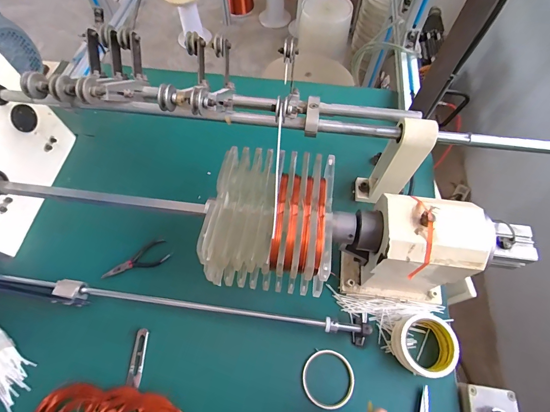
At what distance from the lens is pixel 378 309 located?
571 millimetres

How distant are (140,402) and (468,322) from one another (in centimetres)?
133.7

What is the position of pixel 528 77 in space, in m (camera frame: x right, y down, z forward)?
(1.064, -0.543, 1.296)

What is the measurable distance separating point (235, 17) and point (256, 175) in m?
2.33

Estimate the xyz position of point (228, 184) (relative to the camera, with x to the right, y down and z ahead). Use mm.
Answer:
(-69, -32, 455)

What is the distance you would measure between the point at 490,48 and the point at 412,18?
1062 mm

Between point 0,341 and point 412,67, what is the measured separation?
1090mm

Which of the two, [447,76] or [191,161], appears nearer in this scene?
[447,76]

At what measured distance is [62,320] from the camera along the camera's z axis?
65.9 centimetres

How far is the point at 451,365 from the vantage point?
1.653ft

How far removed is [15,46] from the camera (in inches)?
29.08

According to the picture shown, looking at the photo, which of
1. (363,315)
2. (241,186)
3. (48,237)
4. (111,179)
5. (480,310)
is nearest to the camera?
(241,186)

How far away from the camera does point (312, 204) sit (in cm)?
44.0

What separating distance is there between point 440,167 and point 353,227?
1.85 metres

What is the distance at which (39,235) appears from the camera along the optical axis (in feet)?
2.20

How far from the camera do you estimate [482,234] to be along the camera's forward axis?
419 millimetres

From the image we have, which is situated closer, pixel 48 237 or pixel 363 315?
pixel 363 315

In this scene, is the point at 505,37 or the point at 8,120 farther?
the point at 505,37

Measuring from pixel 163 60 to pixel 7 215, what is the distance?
5.378ft

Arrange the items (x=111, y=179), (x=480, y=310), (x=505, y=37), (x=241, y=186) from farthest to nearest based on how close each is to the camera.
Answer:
(x=505, y=37) > (x=480, y=310) > (x=111, y=179) > (x=241, y=186)

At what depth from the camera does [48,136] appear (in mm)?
671

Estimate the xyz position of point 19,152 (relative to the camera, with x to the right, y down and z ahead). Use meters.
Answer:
(-0.512, -0.107, 0.613)

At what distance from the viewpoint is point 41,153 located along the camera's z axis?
0.66 meters
